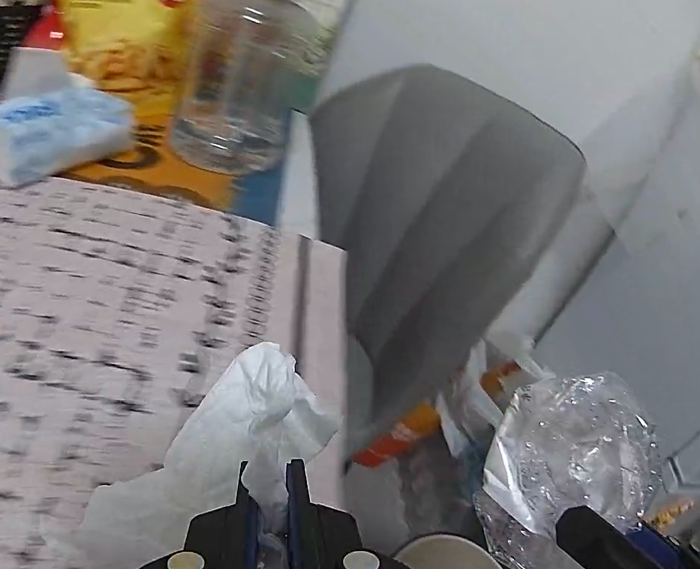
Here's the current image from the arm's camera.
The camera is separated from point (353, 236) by 80cm.
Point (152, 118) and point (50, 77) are 19cm apart.
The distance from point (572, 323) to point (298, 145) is 81cm.
